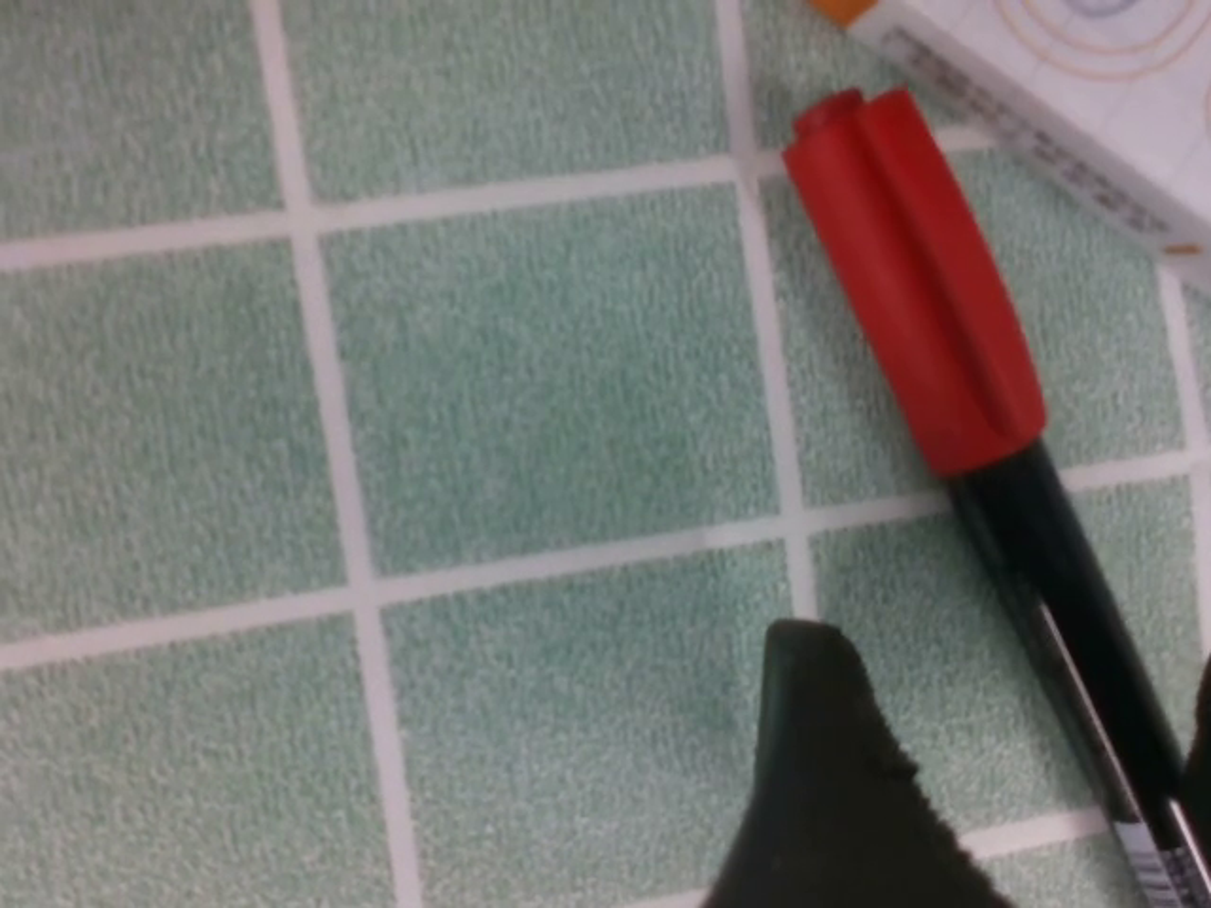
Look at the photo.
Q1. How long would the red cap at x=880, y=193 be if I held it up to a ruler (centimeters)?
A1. 3.9 cm

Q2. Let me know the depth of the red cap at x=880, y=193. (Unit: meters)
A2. 0.111 m

